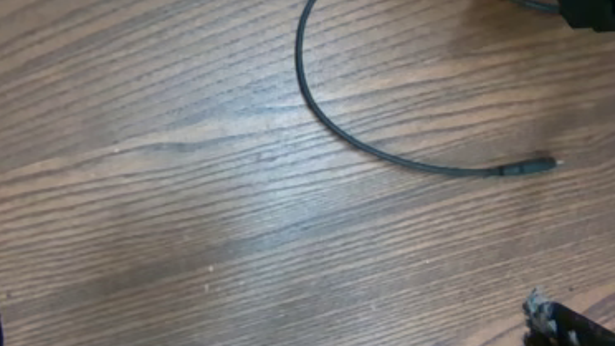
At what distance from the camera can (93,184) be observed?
0.30m

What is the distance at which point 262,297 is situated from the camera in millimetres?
316

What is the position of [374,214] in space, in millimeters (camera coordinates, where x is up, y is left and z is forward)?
(-24, -40, 330)

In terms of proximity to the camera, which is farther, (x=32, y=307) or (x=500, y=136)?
(x=500, y=136)

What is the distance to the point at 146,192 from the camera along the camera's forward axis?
31.0 cm

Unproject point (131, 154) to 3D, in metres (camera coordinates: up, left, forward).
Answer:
(0.011, 0.103, 0.309)

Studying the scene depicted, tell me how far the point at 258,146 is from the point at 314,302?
0.10m

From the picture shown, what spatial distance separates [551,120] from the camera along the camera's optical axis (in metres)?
0.35

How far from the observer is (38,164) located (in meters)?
0.30

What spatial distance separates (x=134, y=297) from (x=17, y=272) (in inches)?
2.64

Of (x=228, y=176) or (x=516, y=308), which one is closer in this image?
(x=228, y=176)

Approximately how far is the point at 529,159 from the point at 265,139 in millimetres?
168

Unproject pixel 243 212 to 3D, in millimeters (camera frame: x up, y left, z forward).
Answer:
(-23, 38, 318)

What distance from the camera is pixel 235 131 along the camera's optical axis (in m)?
0.32

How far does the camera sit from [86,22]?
31.0 centimetres

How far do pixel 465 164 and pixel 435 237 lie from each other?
49 millimetres

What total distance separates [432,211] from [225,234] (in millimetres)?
126

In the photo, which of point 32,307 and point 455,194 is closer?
point 32,307

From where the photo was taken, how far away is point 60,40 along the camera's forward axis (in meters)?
0.31

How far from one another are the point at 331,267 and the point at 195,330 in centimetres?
8.6

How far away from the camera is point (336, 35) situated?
1.094ft
